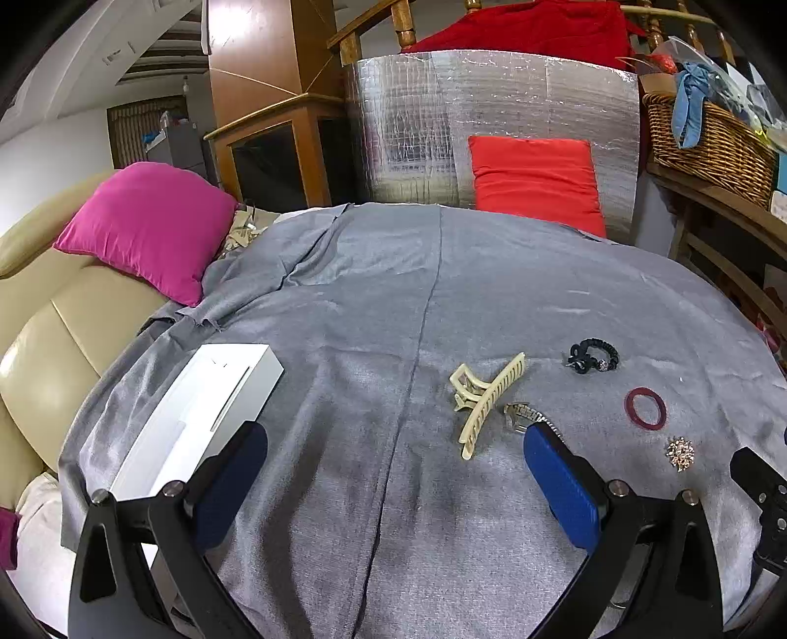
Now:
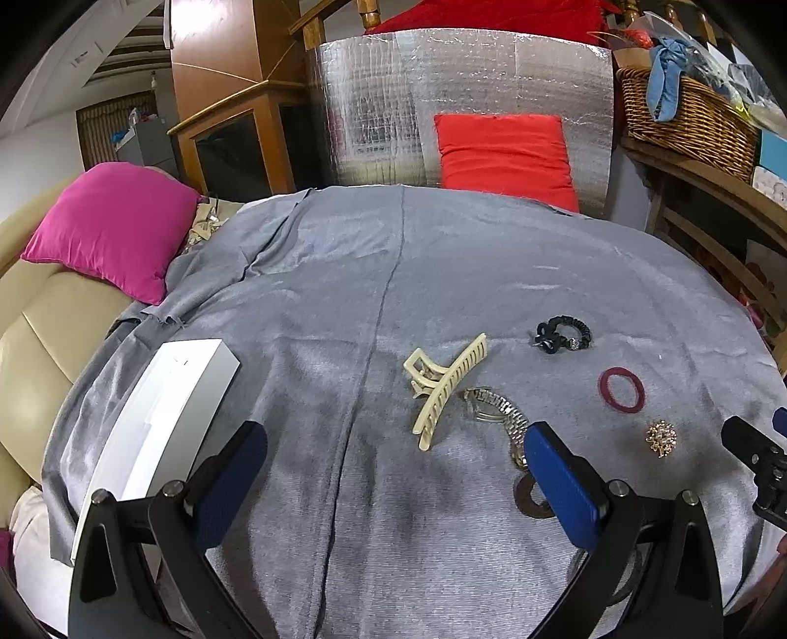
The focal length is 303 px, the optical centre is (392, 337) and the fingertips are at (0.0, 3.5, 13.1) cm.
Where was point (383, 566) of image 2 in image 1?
[427, 567]
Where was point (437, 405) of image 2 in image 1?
[480, 417]
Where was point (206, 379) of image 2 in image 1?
[251, 383]
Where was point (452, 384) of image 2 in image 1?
[493, 399]
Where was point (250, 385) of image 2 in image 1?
[294, 390]
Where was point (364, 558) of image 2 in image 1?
[408, 559]
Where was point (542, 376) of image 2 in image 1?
[575, 394]
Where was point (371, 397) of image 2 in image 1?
[416, 408]
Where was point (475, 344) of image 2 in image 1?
[515, 362]
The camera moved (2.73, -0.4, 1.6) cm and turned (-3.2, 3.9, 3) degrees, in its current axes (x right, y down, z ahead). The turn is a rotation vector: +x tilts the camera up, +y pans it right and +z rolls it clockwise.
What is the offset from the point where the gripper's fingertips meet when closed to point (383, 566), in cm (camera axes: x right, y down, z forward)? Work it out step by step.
Match in image 1: (427, 567)
Lens distortion: too large to triangulate
Depth by eye: about 16.6 cm
Right of the camera: about -0.6 cm
Down from the camera: about 15.9 cm
From the fingertips = (right, down, depth) - fingertips = (-0.6, 15.9, 16.6) - (0.0, 3.5, 13.1) = (-0.6, 12.4, 3.5) cm
Is that point where the fingertips would close? no
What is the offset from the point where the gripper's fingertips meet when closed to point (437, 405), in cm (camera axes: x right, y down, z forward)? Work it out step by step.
Match in image 1: (480, 417)
Lens distortion: too large to triangulate
Depth by eye: about 25.2 cm
Right of the camera: about 3.8 cm
Down from the camera: about 5.8 cm
From the fingertips = (right, down, depth) - fingertips = (3.8, 5.8, 25.2) - (0.0, 3.5, 13.1) = (3.8, 2.3, 12.1) cm
Is that point where the fingertips would close? no
